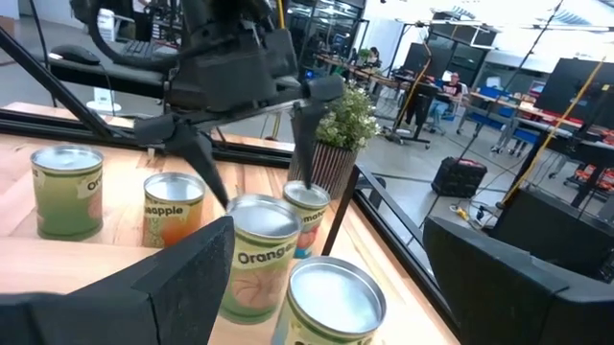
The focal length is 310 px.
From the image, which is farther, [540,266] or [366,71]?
[366,71]

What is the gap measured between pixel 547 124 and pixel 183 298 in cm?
308.5

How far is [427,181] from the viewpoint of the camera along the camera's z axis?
3.40 metres

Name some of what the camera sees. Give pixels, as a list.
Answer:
- shelf [328,230]

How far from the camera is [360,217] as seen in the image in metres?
0.63

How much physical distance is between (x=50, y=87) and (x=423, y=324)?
28.75 inches

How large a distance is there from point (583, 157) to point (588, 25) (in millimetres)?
3003

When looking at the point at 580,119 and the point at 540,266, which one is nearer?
the point at 540,266

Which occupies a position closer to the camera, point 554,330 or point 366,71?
point 554,330

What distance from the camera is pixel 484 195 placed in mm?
3491

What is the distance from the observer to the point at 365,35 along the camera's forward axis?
14.978 feet

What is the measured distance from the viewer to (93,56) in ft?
2.90

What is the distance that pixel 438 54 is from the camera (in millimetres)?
4149

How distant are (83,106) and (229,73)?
1.765ft

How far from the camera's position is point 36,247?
299 millimetres

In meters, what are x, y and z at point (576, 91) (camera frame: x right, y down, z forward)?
(1.984, -0.607, 2.250)

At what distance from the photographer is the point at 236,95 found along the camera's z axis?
0.726 feet

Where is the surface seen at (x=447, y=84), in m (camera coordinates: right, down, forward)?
(1.964, -1.237, 4.262)
